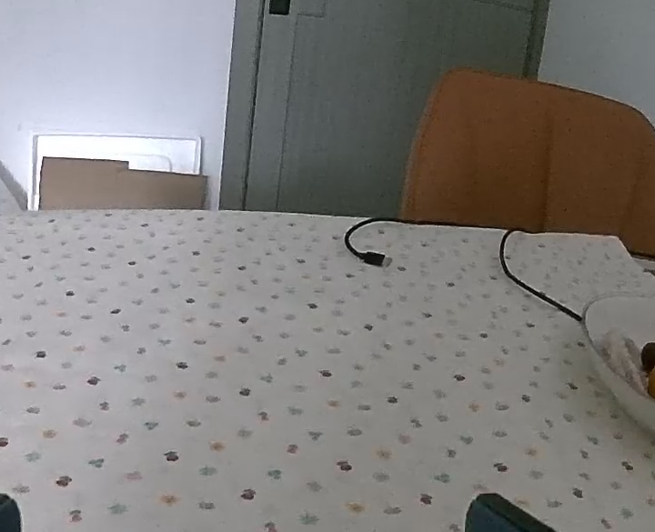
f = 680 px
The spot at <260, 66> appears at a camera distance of 174.8 centimeters.
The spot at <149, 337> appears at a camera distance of 42.4 centimeters.
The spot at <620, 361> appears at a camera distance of 42.5 centimeters.
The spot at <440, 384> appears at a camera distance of 42.3 centimeters.
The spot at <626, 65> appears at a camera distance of 148.7 centimeters.
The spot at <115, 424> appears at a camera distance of 33.8 centimeters.
